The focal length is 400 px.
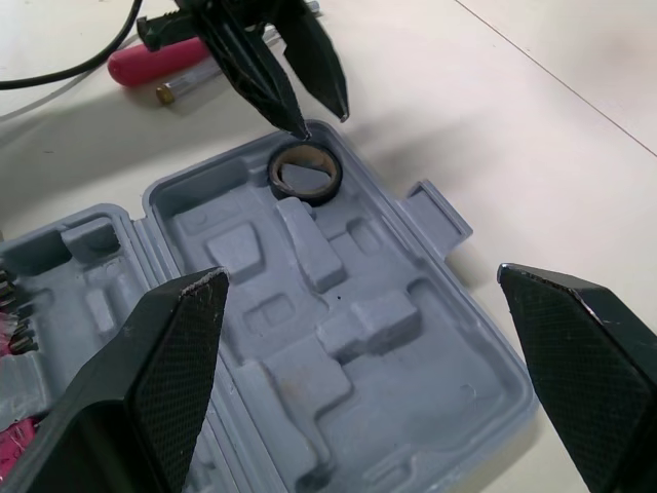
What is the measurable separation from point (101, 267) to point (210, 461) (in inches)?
4.63

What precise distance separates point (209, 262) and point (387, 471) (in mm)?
131

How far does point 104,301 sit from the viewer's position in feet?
0.653

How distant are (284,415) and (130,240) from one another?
4.58 inches

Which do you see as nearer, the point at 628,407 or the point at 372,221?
the point at 628,407

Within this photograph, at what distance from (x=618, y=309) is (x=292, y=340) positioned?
14.6 cm

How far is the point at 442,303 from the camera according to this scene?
0.202m

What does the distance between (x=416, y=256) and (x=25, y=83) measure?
0.295 m

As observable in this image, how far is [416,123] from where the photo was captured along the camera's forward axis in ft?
0.918

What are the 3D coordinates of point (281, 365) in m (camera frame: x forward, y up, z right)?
(0.187, -0.054, -0.023)

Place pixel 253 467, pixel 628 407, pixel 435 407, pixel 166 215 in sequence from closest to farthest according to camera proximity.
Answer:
pixel 628 407 → pixel 253 467 → pixel 435 407 → pixel 166 215

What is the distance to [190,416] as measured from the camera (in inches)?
2.91

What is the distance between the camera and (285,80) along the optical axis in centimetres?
18.6

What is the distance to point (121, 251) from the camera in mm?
214

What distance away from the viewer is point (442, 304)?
202 millimetres

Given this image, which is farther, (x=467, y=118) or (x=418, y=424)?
(x=467, y=118)

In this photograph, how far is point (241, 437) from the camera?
0.162 metres

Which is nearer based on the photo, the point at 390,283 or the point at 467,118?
the point at 390,283

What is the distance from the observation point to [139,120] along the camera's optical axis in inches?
10.74

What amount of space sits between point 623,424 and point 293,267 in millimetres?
167

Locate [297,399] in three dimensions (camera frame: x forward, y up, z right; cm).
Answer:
(18.0, -6.7, -1.5)

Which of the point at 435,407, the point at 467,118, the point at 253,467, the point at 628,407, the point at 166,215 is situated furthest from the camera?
the point at 467,118

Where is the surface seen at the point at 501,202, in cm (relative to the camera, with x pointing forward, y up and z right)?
(24.8, 2.8, 10.5)
